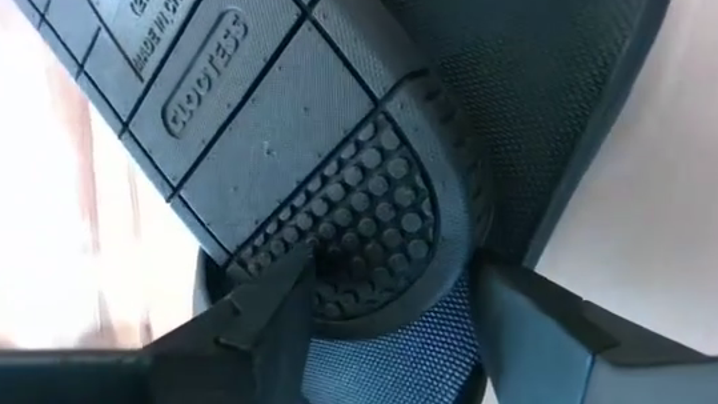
Which direction along the image's vertical axis must the gripper shift to point at the black rubber slide sandal at (241, 60)? Answer: up
Looking at the image, how far left or right of the fingertips is the black rubber slide sandal at (241, 60)? Answer: 3.8 centimetres to the left
